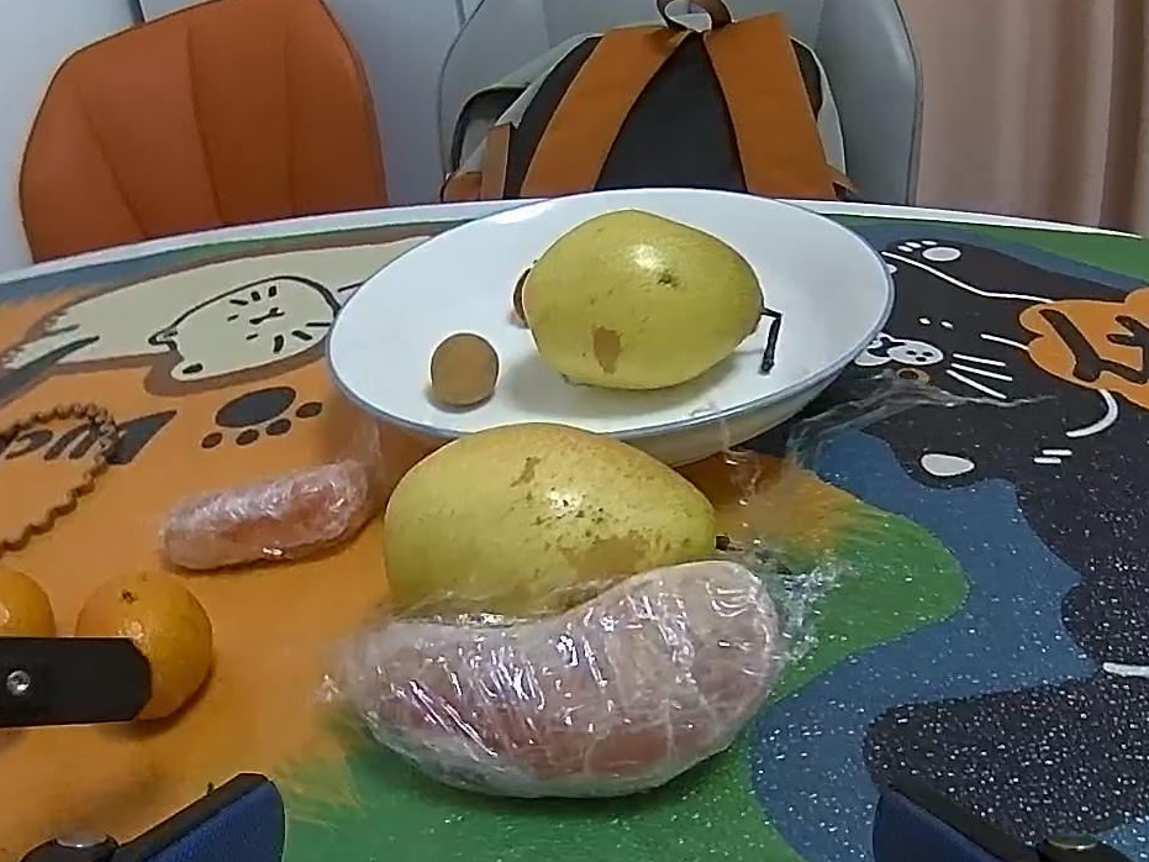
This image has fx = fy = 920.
Sharing only one half of the picture, left or right, which half would mostly show the white plate at (844, 290)?
(A) left
(B) right
Answer:
B
With focus locked on the loose pear, does the longan sit behind the focus or in front of the focus?
(A) in front of the focus
(B) behind the focus
Answer:
B
